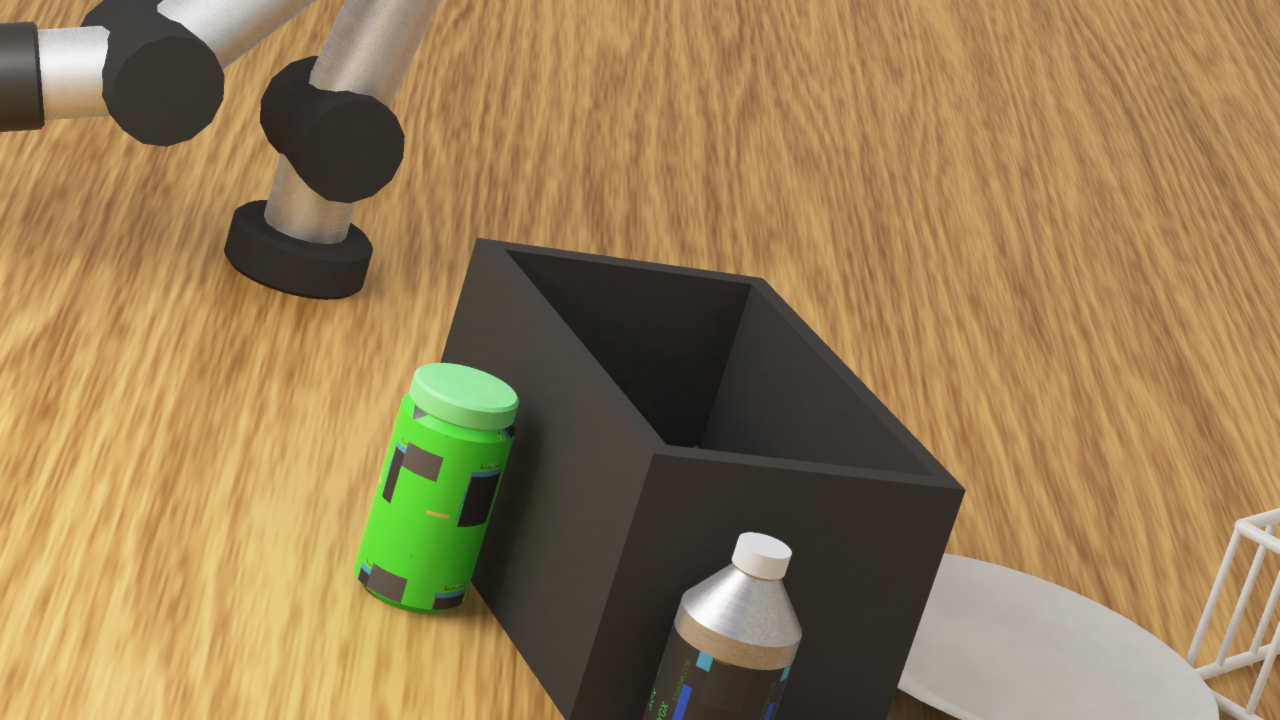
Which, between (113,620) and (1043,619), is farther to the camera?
(1043,619)

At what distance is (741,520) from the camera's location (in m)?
2.081

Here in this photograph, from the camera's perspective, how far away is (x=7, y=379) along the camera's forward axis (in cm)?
232.0

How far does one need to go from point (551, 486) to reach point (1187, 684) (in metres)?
0.467

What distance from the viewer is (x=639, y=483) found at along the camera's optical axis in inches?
80.76

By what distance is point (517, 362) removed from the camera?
2215mm

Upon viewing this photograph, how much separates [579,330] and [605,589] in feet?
0.966

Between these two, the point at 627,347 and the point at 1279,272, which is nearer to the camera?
the point at 627,347

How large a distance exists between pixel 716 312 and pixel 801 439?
0.404 ft

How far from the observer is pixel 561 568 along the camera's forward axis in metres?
2.128

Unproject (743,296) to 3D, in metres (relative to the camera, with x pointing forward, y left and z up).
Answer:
(2.362, -0.065, 0.040)

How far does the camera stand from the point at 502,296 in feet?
7.367

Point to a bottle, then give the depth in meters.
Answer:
[730, 641], 2.019 meters

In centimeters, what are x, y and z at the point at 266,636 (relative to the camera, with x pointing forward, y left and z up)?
(209.0, 20.9, -15.4)

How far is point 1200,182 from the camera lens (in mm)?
3595

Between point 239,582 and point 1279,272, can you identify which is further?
point 1279,272

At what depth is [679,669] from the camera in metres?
2.038

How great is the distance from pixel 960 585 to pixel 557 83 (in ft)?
3.208
